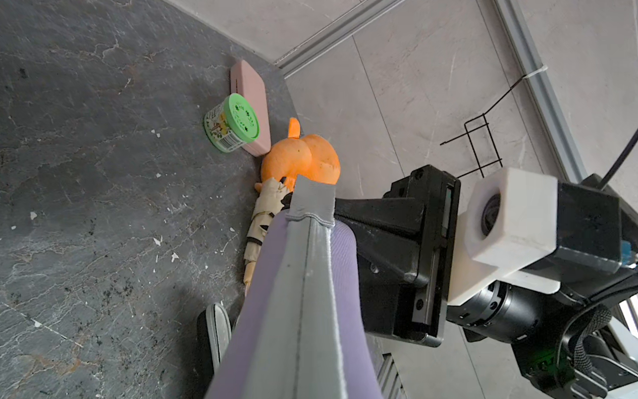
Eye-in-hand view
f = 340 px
depth at the surface at 385,252: 18.4 cm
lens-to-surface at 591,162 distance: 68.1 cm
nearer to lens (the surface at 457,156 / the surface at 589,309): the surface at 589,309
estimated depth of the surface at 470,68: 75.2 cm
